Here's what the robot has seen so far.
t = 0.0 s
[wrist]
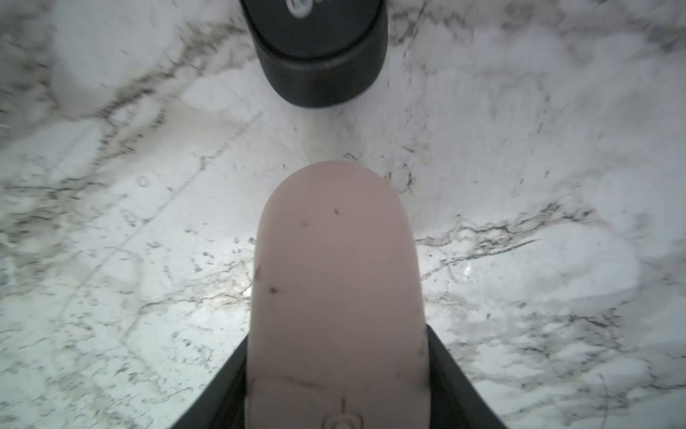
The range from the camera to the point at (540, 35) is 118 millimeters.
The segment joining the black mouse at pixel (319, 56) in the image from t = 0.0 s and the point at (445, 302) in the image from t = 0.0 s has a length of 145 millimeters.
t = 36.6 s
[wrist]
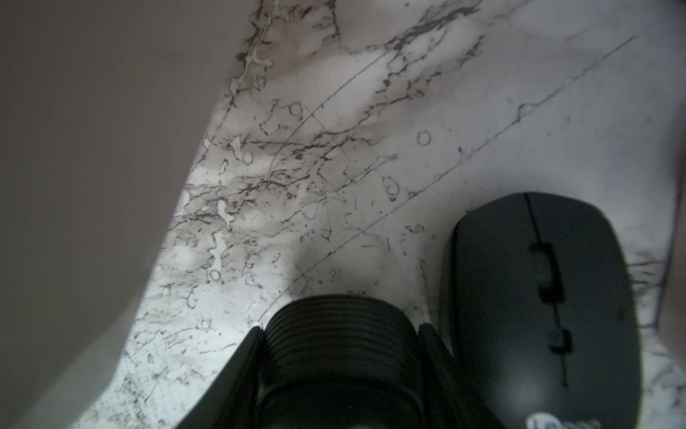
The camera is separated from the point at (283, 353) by 75 millimeters.
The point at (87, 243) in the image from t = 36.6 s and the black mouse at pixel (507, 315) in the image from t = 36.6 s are 191 millimeters apart.
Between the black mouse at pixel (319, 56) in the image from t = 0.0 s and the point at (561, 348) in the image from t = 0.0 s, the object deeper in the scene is the point at (561, 348) in the image from t = 0.0 s.
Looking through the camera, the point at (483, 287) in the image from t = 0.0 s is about 148 millimeters away.
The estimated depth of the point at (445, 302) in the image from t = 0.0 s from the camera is 150 millimeters.
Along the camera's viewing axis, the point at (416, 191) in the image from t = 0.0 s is 134 millimeters out.
